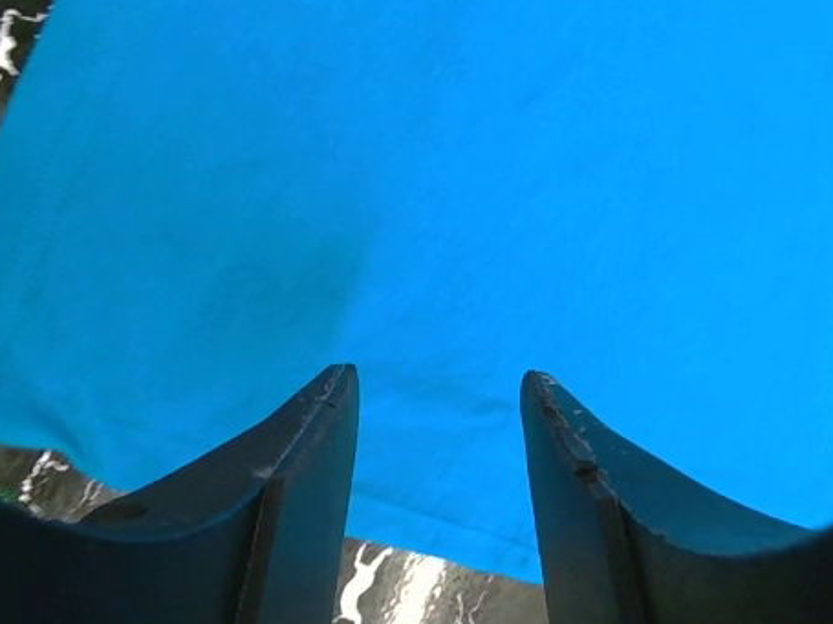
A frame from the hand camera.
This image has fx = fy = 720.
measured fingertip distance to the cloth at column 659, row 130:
18 cm
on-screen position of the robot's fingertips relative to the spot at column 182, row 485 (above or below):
above
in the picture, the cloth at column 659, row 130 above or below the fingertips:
above
